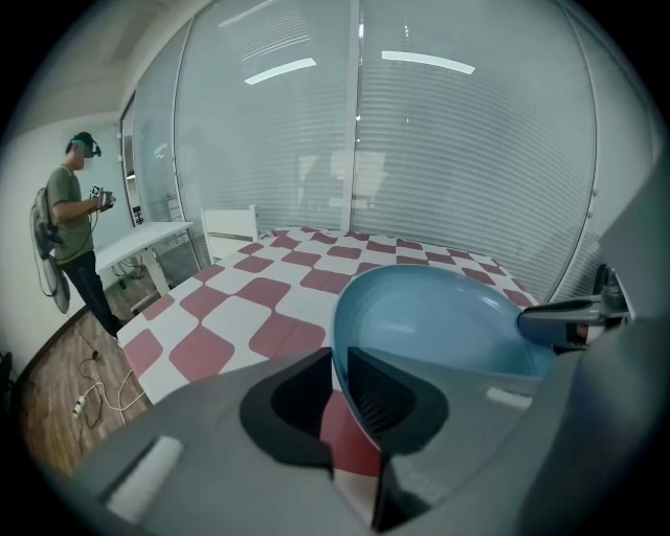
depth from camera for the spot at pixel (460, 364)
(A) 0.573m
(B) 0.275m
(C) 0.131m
C
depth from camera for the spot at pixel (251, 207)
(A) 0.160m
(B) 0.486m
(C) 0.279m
B
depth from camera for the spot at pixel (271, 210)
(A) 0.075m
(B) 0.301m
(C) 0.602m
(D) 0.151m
C
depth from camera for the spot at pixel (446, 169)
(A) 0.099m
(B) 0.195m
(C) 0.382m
C
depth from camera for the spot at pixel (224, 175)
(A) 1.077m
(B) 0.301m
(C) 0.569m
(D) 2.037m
C
